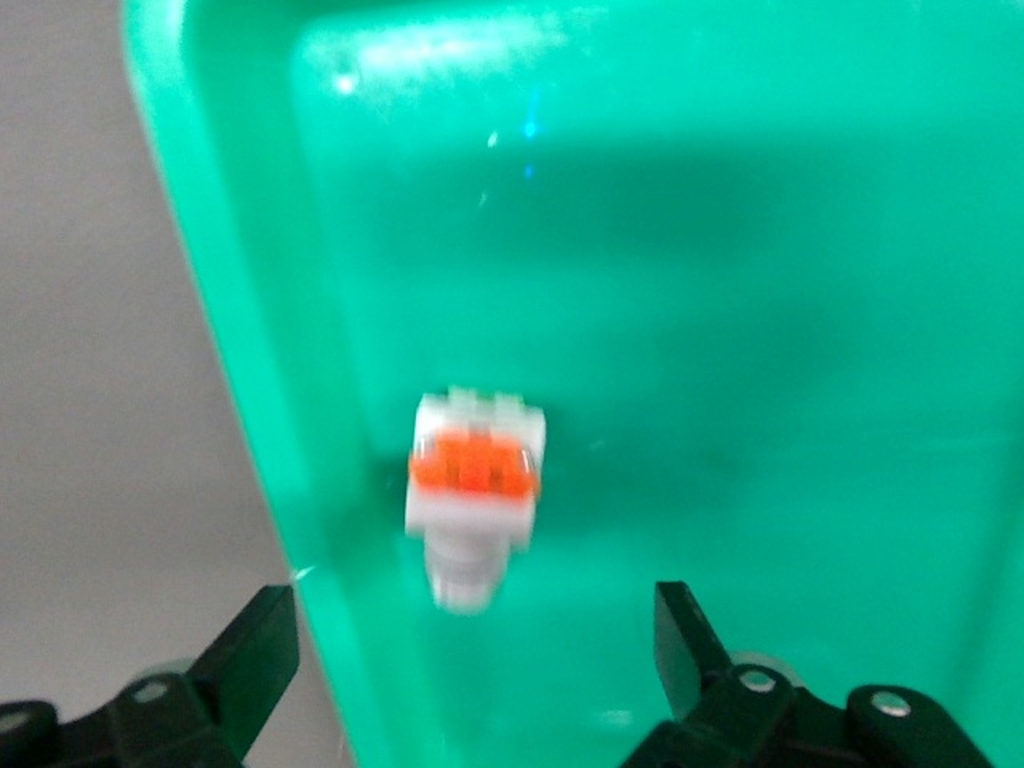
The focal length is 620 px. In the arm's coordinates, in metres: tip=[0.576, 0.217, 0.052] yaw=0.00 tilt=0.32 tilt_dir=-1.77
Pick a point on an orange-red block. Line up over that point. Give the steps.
Orange-red block: pixel (472, 482)
Going straight down, the gripper lands at: (488, 560)
Offset right in the picture ≈ -0.003 m
Offset up in the picture ≈ 0.029 m
Picture right, in the arm's axes = (cos(yaw), sin(yaw)) = (cos(0.00), sin(0.00)) = (1.000, 0.000)
Picture up, in the arm's axes = (-sin(yaw), cos(yaw)) = (0.000, 1.000)
Move = offset right * picture right + offset up * picture up = -0.003 * (1.000, 0.000) + 0.029 * (0.000, 1.000) = (-0.003, 0.029) m
Target = tip + move = (0.576, 0.217) + (-0.003, 0.029) = (0.573, 0.246) m
Distance to move = sqrt((-0.003)^2 + 0.029^2) = 0.029 m
Lined up already (within 0.02 m)? 0.029 >= 0.02, so no
